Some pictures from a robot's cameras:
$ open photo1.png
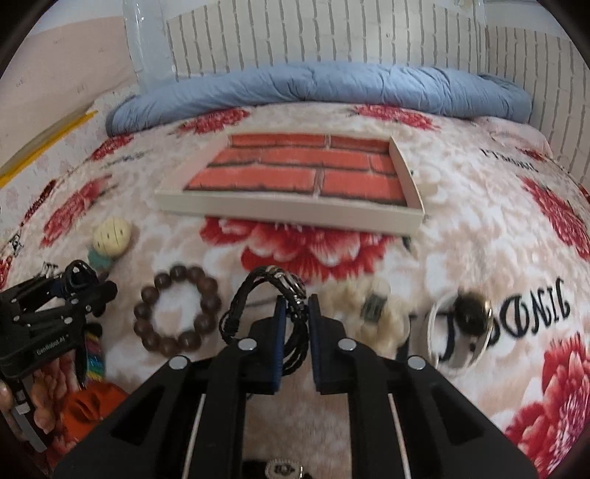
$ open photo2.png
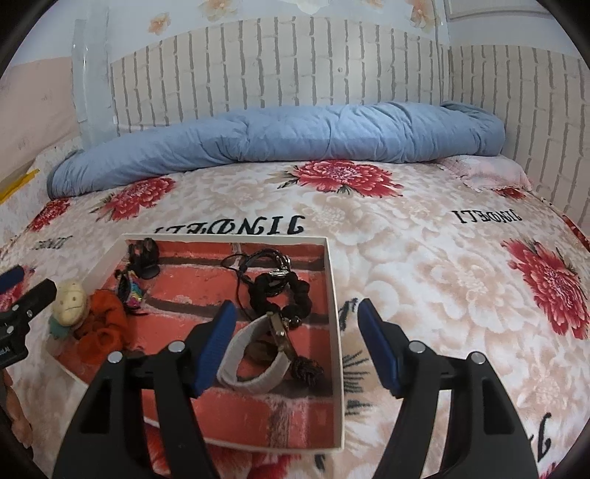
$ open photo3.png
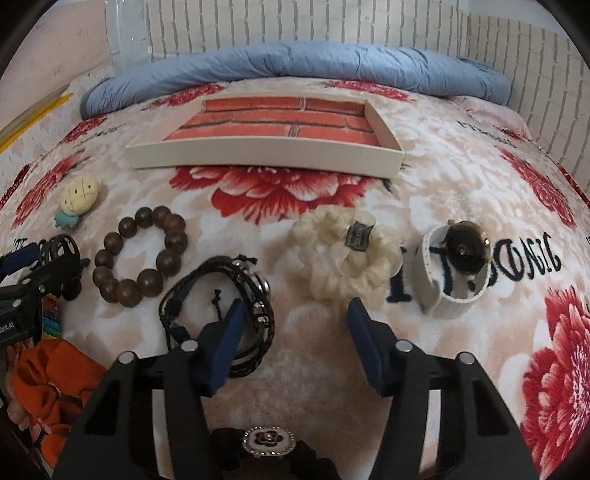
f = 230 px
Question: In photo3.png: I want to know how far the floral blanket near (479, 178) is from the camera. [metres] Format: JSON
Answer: {"value_m": 0.233}

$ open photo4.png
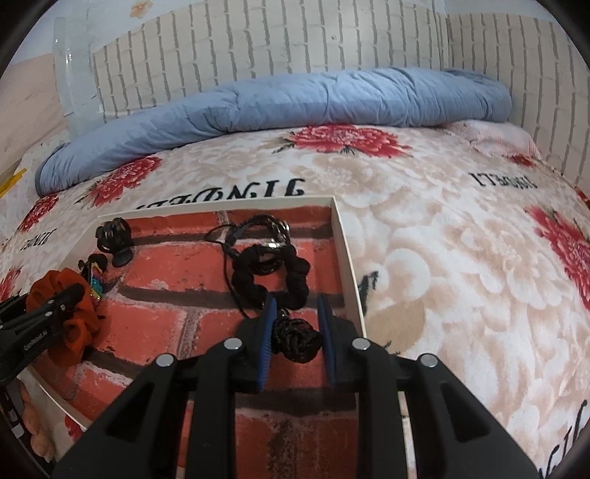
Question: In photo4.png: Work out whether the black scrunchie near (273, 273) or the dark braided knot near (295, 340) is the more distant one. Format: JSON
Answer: {"value": "black scrunchie"}

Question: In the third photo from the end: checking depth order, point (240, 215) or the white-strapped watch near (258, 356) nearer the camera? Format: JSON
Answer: {"value": "white-strapped watch near (258, 356)"}

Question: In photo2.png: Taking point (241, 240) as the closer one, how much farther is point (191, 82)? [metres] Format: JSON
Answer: {"value_m": 0.493}

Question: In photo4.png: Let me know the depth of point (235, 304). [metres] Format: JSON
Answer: {"value_m": 0.171}

